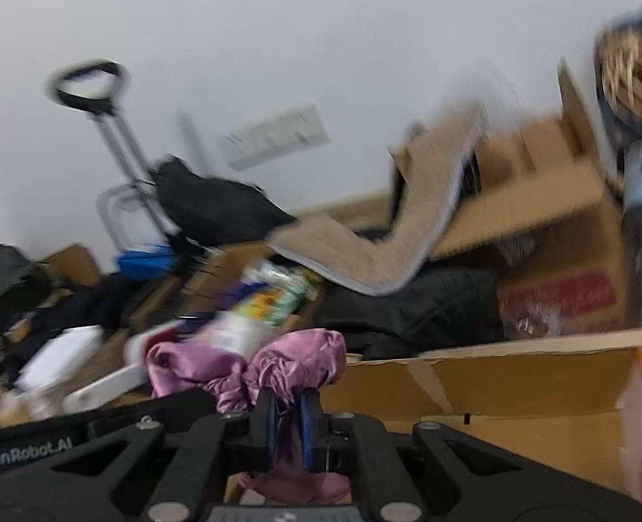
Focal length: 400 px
Prompt: Tell me which of the surface at 417,289 and the surface at 110,252 is more distant from the lens.
Response: the surface at 110,252

Prompt: Estimate the camera's range to the surface at 199,147. Give it in inches.
Response: 35.3 inches

Prompt: Tell me the distance from the camera to the surface at 5,25. Give it in inches.
Response: 31.6 inches

